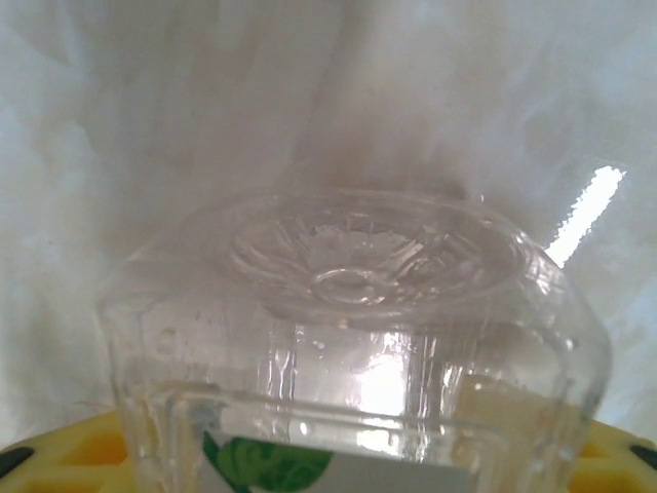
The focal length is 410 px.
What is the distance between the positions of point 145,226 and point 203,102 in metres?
0.04

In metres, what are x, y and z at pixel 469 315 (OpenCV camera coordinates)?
(0.033, 0.015, 0.095)

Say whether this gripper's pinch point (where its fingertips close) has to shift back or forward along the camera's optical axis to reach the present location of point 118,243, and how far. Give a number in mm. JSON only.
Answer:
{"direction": "forward", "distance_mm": 18}

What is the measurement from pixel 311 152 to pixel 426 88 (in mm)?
28

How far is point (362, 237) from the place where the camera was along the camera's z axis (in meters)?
0.09

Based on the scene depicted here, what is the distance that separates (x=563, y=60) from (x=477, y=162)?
2.4 cm

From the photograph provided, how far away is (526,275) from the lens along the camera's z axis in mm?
91

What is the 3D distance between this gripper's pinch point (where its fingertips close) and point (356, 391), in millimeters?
14

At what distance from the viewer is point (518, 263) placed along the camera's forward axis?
0.297ft

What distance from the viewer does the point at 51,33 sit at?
9.6cm

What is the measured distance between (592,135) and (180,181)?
93mm

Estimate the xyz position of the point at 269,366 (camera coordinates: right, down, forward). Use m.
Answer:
(-0.016, 0.031, 0.108)

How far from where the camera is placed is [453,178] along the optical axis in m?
0.09

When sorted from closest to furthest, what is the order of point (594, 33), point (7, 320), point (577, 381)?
1. point (594, 33)
2. point (577, 381)
3. point (7, 320)

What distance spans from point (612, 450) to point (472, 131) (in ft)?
0.20

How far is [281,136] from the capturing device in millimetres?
93

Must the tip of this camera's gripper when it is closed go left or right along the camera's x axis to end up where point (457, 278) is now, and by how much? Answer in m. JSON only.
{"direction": "right", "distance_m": 0.029}

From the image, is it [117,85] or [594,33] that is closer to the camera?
[594,33]

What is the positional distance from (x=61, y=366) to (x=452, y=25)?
0.489 feet

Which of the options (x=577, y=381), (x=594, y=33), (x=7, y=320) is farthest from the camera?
(x=7, y=320)

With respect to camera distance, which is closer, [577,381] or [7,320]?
[577,381]

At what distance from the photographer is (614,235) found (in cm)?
8.6

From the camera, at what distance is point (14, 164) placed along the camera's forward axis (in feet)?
0.36

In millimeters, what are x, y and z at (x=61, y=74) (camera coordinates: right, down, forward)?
(-66, -44, 99)

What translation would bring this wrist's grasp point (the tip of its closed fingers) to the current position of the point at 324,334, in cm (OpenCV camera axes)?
(-0.2, -1.4, 1.0)

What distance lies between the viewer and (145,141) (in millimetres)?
100
